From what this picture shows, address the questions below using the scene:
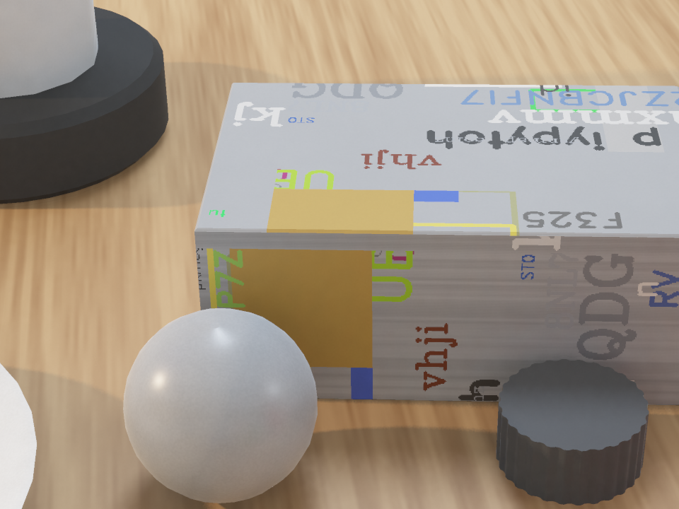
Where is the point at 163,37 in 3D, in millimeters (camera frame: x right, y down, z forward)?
(-86, -105, 736)

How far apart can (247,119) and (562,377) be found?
0.141 meters

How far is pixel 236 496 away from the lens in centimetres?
43.2

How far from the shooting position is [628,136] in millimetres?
505

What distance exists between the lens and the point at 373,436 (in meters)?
0.476

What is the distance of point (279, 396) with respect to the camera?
42.3 centimetres

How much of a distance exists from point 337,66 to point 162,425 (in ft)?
1.047

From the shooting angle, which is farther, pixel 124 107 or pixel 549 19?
pixel 549 19

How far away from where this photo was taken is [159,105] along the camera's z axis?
63.4 centimetres

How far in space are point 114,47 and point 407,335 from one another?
0.764 feet

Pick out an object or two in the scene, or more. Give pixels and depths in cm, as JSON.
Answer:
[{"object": "cap", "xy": [571, 431], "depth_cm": 44.4}]

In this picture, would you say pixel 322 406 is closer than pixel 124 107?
Yes

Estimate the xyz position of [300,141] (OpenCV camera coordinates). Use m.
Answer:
(-0.013, -0.038, 0.506)

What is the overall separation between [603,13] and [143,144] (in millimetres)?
258

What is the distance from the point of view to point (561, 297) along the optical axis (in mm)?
465

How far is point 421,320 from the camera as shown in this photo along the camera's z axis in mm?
473

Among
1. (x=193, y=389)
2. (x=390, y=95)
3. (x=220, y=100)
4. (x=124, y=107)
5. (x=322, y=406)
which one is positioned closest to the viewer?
(x=193, y=389)

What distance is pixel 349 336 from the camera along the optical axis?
478 mm
